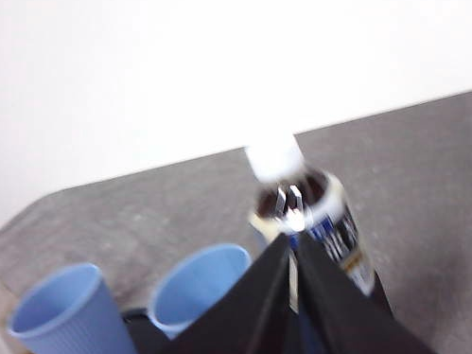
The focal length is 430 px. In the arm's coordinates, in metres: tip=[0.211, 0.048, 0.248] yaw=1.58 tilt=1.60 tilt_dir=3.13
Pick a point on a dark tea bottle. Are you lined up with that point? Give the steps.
Dark tea bottle: pixel (306, 211)
Going straight down, the gripper lands: below the picture
Offset right in the picture ≈ -0.010 m
Offset up in the picture ≈ 0.110 m
Picture right, in the arm's axes = (cos(yaw), sin(yaw)) = (cos(1.58), sin(1.58)) = (-0.009, 1.000)
Picture up, in the arm's axes = (-sin(yaw), cos(yaw)) = (-1.000, -0.009)
Move = offset right × picture right + offset up × picture up = -0.010 × (-0.009, 1.000) + 0.110 × (-1.000, -0.009) = (-0.110, -0.011) m
New position = tip + move = (0.211, 0.048) + (-0.110, -0.011) = (0.101, 0.037) m
Length of the move = √((-0.110)² + (-0.011)²) = 0.111 m
Lined up (within 0.02 m)? 0.111 ≥ 0.02, so no
